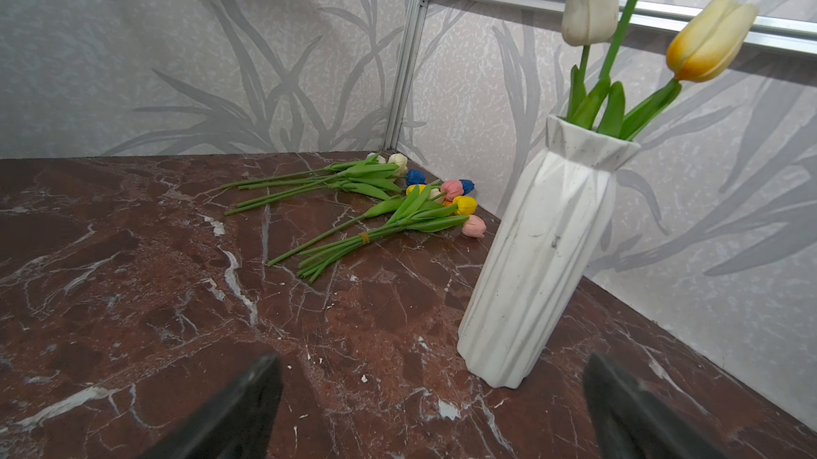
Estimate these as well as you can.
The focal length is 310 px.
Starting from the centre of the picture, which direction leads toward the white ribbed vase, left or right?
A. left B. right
B. right

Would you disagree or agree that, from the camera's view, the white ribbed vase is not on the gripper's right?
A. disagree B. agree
A. disagree

